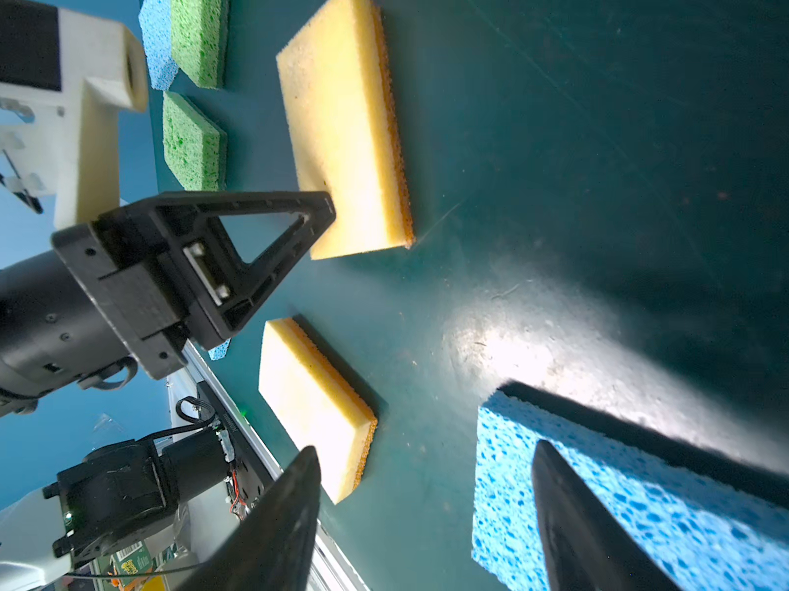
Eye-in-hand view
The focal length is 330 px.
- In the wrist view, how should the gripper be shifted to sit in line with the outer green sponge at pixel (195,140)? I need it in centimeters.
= 19.9 to the left; 5.2 up
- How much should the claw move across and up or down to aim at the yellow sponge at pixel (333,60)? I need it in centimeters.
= 4.0 to the left; 10.1 up
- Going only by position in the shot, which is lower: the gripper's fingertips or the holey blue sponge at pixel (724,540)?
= the holey blue sponge at pixel (724,540)
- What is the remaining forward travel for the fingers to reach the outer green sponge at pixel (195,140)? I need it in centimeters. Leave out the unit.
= 25.9
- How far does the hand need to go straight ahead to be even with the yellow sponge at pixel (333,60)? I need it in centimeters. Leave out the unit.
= 12.8
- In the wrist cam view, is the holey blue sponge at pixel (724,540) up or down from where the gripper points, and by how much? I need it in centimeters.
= 1.8 down
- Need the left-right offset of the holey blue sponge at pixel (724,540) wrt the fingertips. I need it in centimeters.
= 8.7 to the right
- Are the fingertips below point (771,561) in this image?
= no
